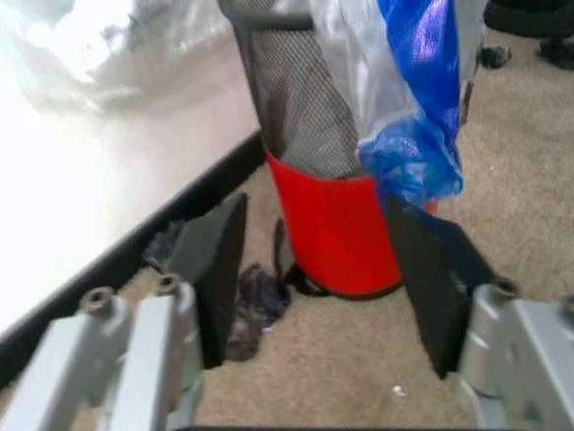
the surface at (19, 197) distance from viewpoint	34 cm.
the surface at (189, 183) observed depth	47 cm.
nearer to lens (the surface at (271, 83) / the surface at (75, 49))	The surface at (271, 83).
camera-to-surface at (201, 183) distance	48 cm.
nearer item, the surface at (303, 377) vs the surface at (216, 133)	The surface at (303, 377).
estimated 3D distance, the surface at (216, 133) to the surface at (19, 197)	23 cm.
